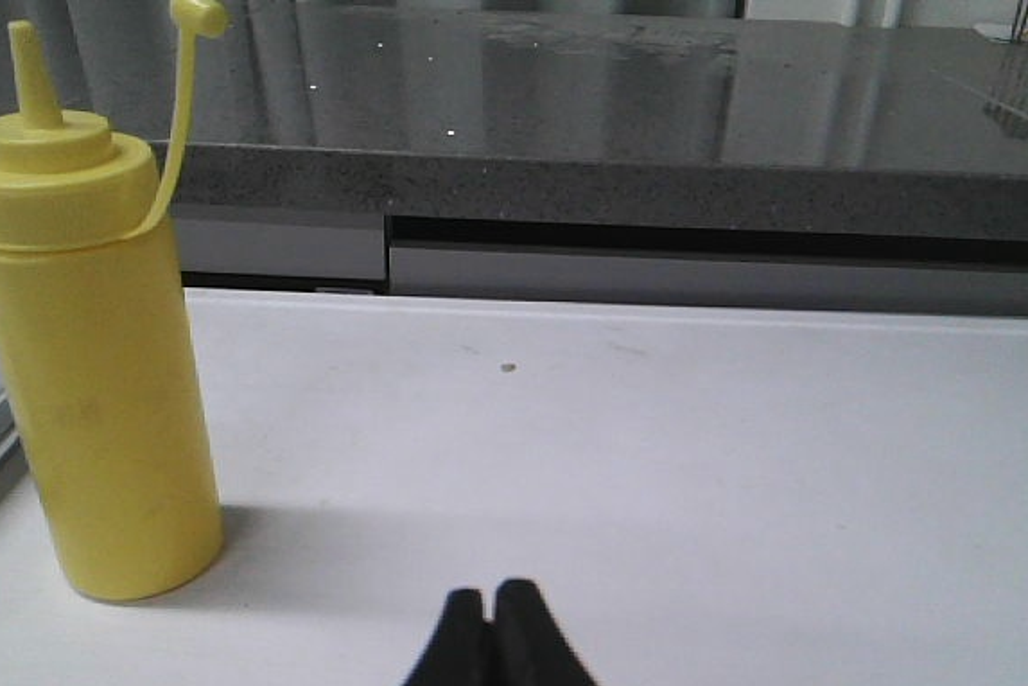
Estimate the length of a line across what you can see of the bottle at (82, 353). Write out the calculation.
True size ≈ 17.4 cm
Opposite edges: (81, 591), (85, 112)
Apparent size = √((85 - 81)² + (591 - 112)²) = 479 px
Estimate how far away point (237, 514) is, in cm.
38.5
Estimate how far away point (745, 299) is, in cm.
58.1
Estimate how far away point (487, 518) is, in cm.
38.8
